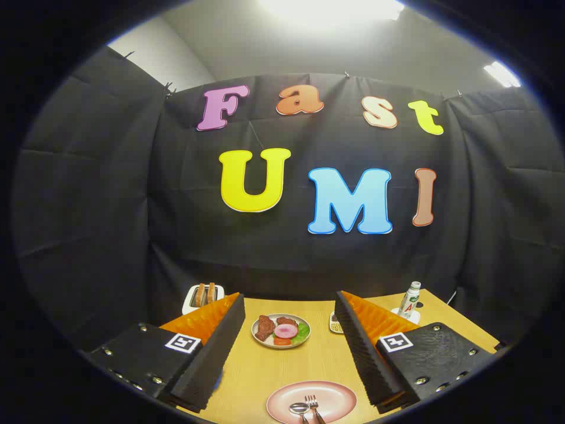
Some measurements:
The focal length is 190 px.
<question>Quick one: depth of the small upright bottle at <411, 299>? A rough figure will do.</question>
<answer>0.53 meters.</answer>
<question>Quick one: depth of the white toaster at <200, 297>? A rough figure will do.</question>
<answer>0.46 meters.</answer>
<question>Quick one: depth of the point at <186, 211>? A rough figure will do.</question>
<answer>0.78 meters.</answer>
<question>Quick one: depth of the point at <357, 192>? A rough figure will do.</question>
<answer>0.75 meters.</answer>
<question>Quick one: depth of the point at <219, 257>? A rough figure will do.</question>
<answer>0.80 meters.</answer>
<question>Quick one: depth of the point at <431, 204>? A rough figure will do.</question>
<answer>0.74 meters.</answer>
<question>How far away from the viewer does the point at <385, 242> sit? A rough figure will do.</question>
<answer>Close to 0.77 meters.</answer>
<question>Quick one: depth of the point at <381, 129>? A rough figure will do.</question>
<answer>I'd estimate 0.72 meters.</answer>
